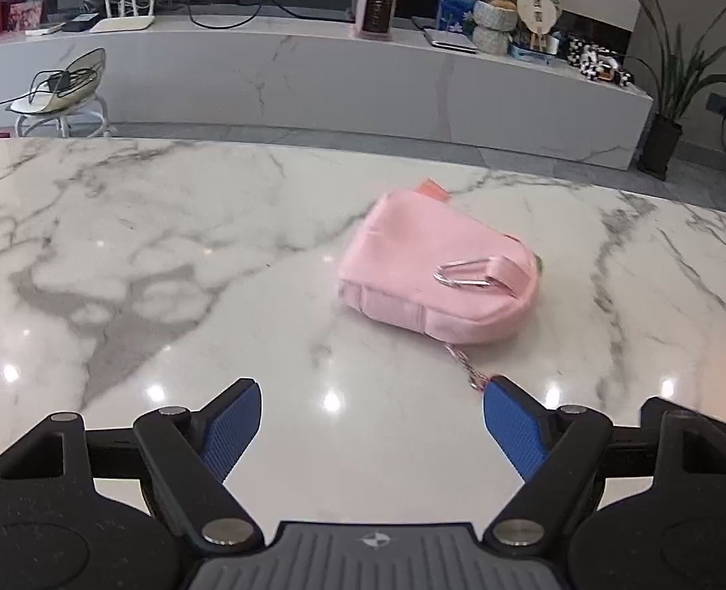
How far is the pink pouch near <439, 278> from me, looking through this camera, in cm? about 29.8cm
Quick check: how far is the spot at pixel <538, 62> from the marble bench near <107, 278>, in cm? about 154.3cm
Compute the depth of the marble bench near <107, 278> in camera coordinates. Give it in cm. about 32.2cm
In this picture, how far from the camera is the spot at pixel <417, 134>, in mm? about 1516mm
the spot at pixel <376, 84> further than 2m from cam no
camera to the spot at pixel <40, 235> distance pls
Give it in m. about 0.345m
